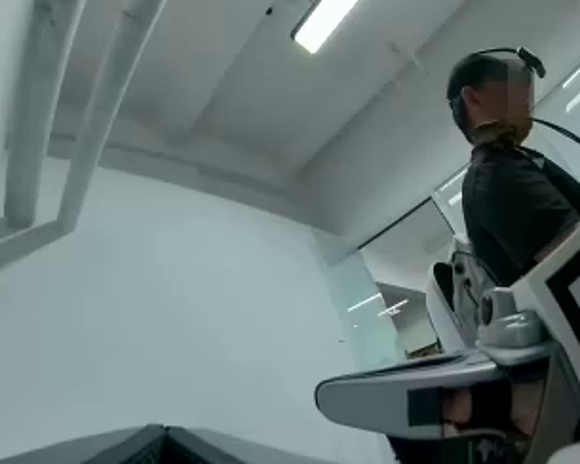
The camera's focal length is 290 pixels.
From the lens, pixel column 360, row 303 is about 260 centimeters away.
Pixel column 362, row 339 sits 229 centimeters from the camera.
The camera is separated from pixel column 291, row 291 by 198 centimeters.
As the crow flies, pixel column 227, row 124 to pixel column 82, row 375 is 253 centimeters.
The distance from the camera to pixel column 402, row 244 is 387 centimeters.
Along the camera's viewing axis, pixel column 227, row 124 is 273 centimeters out.
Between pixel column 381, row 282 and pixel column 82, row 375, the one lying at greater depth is pixel column 381, row 282.
